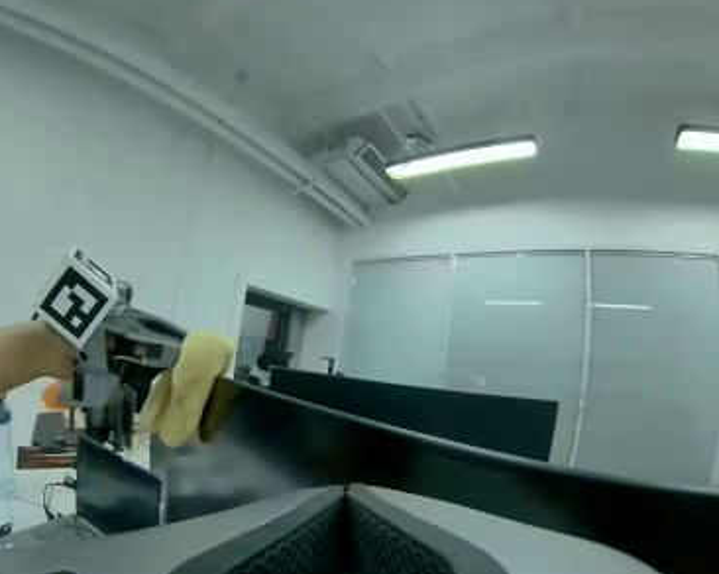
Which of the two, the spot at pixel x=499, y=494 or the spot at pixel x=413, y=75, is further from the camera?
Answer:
spot at pixel x=413, y=75
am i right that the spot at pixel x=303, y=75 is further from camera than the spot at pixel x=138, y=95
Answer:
yep
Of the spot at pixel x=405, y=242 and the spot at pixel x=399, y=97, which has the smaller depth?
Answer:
spot at pixel x=399, y=97
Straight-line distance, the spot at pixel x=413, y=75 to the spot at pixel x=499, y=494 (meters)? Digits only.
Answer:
2.83
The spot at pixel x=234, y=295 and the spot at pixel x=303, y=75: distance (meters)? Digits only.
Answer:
1.96
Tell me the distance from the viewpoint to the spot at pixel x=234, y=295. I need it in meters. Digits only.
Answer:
2.44
